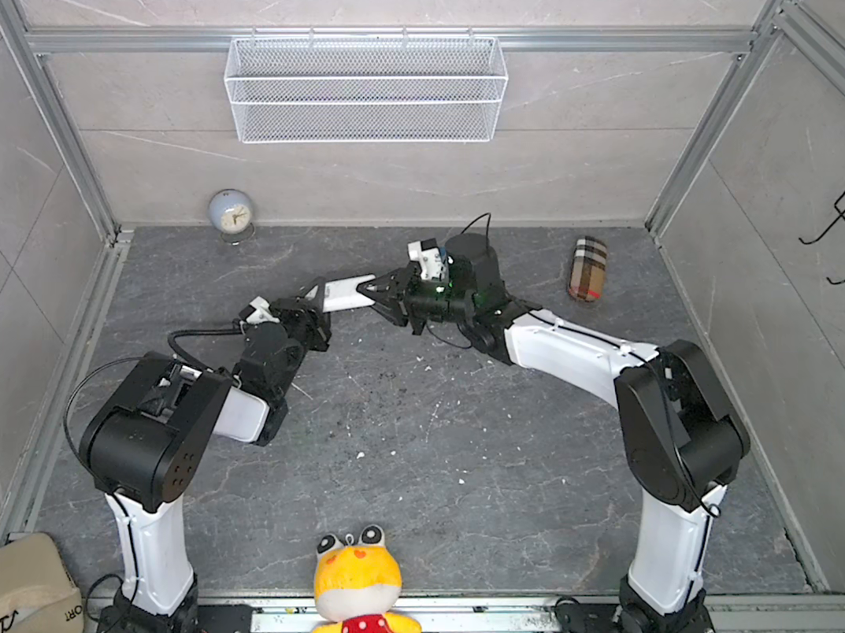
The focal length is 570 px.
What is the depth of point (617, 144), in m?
1.113
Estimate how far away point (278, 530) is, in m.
0.843
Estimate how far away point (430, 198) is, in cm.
121.0
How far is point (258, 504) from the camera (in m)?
0.865
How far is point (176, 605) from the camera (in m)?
0.646
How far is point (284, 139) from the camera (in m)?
0.963
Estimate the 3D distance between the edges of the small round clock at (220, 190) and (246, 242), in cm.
11.8
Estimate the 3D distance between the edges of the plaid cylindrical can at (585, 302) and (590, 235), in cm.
15.4
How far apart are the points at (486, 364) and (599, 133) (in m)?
0.494
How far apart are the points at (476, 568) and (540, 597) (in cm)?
9.5
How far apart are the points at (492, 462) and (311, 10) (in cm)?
77.0
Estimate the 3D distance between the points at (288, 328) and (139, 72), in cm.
53.1
